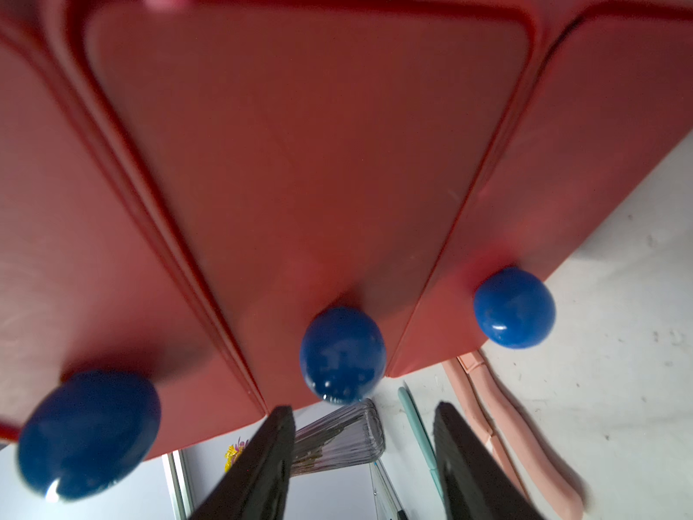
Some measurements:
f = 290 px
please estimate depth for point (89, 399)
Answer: 8.4 cm.
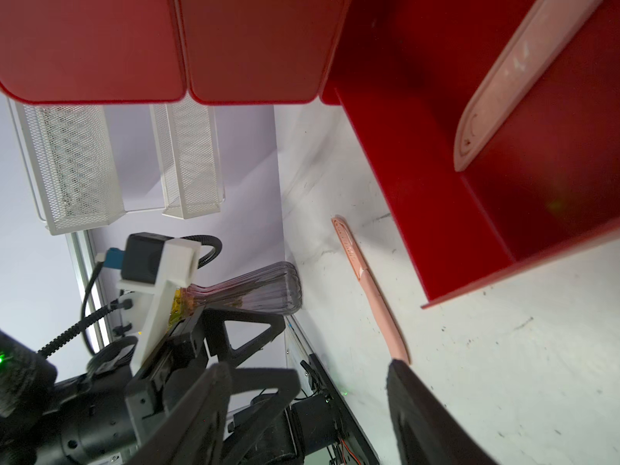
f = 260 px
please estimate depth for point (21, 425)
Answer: 16.2 cm.
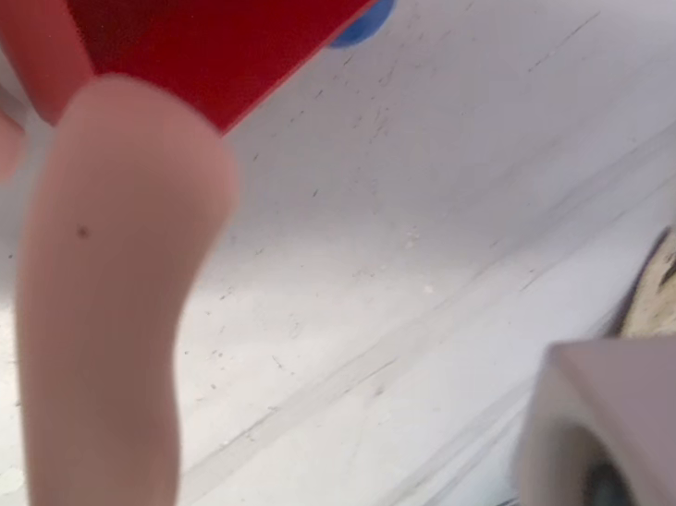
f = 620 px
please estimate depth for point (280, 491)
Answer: 33.2 cm.
